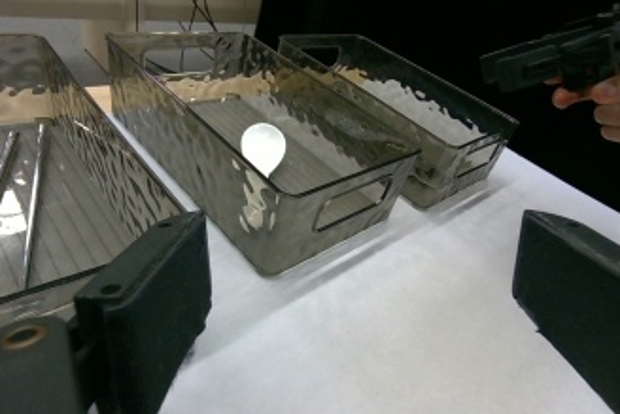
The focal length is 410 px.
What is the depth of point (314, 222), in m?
0.284
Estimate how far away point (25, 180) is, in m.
0.299
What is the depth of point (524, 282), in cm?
9.5
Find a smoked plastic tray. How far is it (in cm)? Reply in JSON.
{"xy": [201, 84], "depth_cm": 45.7}
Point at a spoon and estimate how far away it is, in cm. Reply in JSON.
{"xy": [261, 137], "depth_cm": 39.6}
